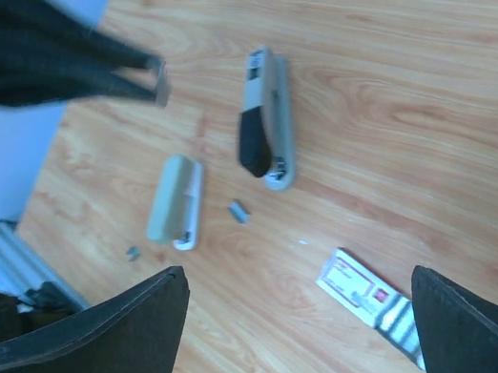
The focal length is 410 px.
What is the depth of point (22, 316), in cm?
49.2
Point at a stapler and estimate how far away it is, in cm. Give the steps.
Location: (265, 123)
Endpoints: (261, 48), (268, 187)
Size in pixels = √((268 − 261)² + (187 − 48)²) = 139 px
True size ≈ 14.5 cm
Depth = focal length × true size ÷ size in pixels = 410 × 14.5 ÷ 139 = 42.8 cm
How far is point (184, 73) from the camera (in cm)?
53.7
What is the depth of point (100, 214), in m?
0.577
